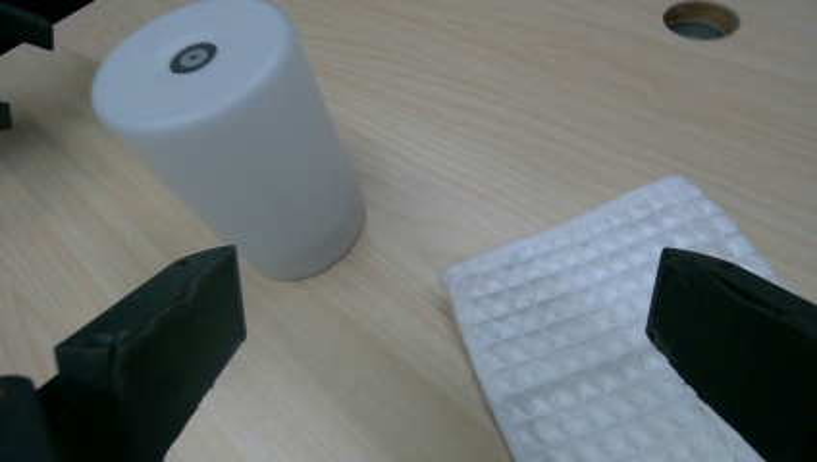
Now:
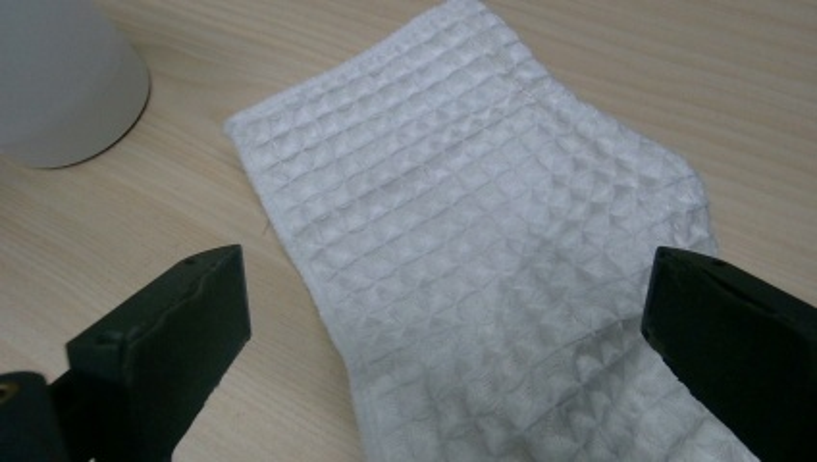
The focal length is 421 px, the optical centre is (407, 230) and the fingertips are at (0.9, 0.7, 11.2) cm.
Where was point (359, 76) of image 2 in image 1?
[568, 241]
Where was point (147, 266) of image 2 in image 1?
[356, 395]
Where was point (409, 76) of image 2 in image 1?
[619, 250]
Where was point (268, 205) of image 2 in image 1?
[477, 360]
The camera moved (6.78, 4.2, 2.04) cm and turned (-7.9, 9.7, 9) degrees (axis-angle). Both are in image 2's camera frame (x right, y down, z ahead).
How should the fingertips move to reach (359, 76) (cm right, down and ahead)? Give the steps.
Same point in image 1: (568, 241)
Lens distortion: small
Without the rotation = (568, 241) rotated by (7.9, -9.7, -9) degrees = (487, 165)
Parallax in x = 487 − 359 = 128 px
Pixels from centre = 487 − 407 = 80 px
Depth = (focal length × move right − pixels from centre × move ahead) ÷ parallax = (421 × 6.78 − 80 × 2.04) ÷ 128 = (2854.38 − 163.2) ÷ 128 = 2691.18 ÷ 128 = 21.0 cm
Right of the camera = (x − centre x) × depth ÷ focal length = (359 − 407) × 21.0 ÷ 421 = -2.4 cm
Down from the camera = (y − centre y) × depth ÷ focal length = (76 − 230) × 21.0 ÷ 421 = -7.7 cm
From the fingertips = (right, down, depth) − fingertips = (-2.4, -7.7, 21.0) − (0.9, 0.7, 11.2) = (-3.3, -8.4, 9.8) cm
Would closing now pinch that exact spot? no
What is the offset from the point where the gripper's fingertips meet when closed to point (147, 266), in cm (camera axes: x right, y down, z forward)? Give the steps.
Same point in image 1: (356, 395)
Lens distortion: small
Without the rotation = (356, 395) rotated by (7.9, -9.7, -9) degrees = (308, 346)
Parallax in x = 308 − 147 = 161 px
Pixels from centre = 308 − 407 = -99 px
Depth = (focal length × move right − pixels from centre × move ahead) ÷ parallax = (421 × 6.78 − (-99) × 2.04) ÷ 161 = (2854.38 − (-201.96)) ÷ 161 = 3056.34 ÷ 161 = 19.0 cm
Right of the camera = (x − centre x) × depth ÷ focal length = (147 − 407) × 19.0 ÷ 421 = -11.7 cm
Down from the camera = (y − centre y) × depth ÷ focal length = (266 − 230) × 19.0 ÷ 421 = 1.6 cm
From the fingertips = (right, down, depth) − fingertips = (-11.7, 1.6, 19.0) − (0.9, 0.7, 11.2) = (-12.6, 0.9, 7.8) cm
Would closing now pinch that exact spot? no
